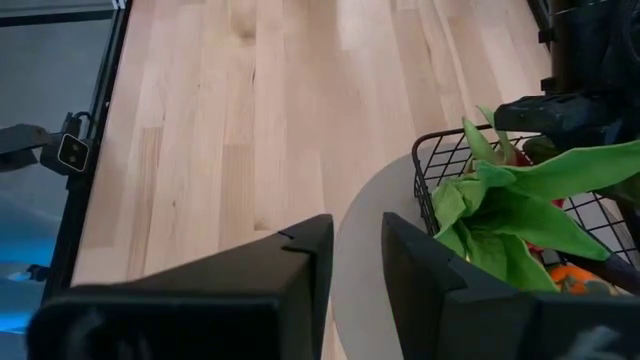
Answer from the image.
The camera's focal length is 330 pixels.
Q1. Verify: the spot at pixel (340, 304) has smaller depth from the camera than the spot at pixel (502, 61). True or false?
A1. true

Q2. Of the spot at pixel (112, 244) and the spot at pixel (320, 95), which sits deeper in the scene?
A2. spot at pixel (320, 95)

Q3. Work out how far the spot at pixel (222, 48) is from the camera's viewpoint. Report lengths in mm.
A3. 565

